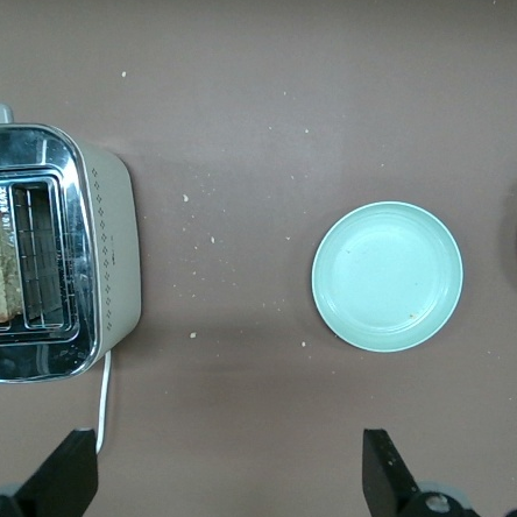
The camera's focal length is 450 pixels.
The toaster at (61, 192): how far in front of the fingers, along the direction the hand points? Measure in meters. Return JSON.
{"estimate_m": 0.261}
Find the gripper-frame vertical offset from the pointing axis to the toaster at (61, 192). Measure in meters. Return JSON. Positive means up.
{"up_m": 0.109}
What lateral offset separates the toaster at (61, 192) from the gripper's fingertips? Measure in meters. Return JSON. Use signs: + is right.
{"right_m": -0.174}
